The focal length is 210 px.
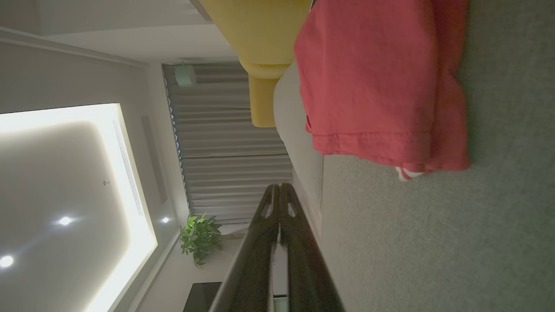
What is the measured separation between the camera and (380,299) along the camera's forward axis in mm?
211

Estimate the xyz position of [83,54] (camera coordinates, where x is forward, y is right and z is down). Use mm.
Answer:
(2088, -1998, -1220)

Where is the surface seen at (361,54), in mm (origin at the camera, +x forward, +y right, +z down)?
(142, 56, -80)

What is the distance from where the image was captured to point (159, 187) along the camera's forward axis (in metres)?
3.751

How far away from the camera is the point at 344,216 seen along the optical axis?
0.296 m

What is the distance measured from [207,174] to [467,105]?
4142 mm

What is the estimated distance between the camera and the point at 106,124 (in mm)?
2395

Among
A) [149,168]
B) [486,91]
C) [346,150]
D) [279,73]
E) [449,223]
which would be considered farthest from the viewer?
[149,168]

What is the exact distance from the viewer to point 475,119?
0.113 metres

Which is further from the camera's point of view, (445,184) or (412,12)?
(445,184)

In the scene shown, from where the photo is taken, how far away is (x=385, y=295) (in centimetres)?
20.1

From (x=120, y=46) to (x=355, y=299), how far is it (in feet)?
9.296

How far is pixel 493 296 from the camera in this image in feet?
0.355

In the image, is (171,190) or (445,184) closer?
(445,184)

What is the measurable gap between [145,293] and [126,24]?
3.027 m

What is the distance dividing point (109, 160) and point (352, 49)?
301.6 cm

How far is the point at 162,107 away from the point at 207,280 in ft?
9.323

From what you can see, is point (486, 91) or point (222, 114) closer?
point (486, 91)

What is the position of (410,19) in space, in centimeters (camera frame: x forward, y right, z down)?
(11.2, 7.2, -8.4)

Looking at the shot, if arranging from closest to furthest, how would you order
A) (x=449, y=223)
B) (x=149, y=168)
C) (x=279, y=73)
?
(x=449, y=223)
(x=279, y=73)
(x=149, y=168)

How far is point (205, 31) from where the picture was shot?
1705mm

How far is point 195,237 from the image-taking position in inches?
132.29

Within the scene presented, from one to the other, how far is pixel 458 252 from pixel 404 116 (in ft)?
0.297
